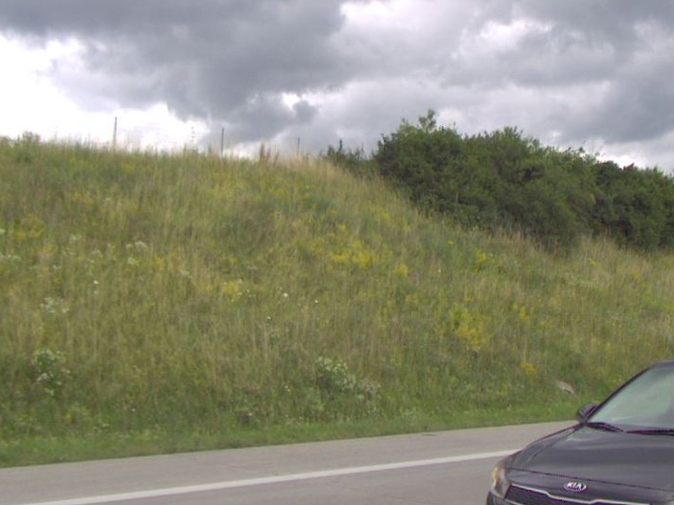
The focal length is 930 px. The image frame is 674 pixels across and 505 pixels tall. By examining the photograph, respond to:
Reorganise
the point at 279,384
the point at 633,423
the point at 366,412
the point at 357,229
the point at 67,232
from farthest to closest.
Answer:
the point at 357,229
the point at 67,232
the point at 279,384
the point at 366,412
the point at 633,423

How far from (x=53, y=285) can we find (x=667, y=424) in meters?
16.8

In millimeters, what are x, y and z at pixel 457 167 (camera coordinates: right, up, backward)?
(4988, 3377, -39421)

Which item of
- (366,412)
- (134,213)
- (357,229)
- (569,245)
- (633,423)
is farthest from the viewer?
(569,245)

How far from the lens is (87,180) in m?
26.3

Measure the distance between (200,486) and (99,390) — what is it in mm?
7433

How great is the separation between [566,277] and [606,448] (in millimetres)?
30950

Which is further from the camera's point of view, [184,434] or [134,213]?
[134,213]

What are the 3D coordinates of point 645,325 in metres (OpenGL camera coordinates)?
(10.99, -2.53, -33.25)

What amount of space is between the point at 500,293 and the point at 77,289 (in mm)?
15339

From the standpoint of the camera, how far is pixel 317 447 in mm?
12998

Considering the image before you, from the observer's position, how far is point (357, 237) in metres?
30.5

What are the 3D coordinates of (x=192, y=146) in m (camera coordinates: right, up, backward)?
(-5.27, 3.67, -34.42)

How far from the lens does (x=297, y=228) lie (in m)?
29.5

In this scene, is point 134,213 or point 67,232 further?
point 134,213

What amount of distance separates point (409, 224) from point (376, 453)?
22.5 meters

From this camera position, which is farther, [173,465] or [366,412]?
[366,412]

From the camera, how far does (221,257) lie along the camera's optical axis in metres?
25.2

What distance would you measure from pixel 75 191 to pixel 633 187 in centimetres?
3054

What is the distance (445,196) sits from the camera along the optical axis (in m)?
38.8

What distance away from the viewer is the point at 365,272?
1104 inches

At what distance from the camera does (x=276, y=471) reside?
34.6 feet

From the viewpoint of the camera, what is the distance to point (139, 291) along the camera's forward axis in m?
21.2
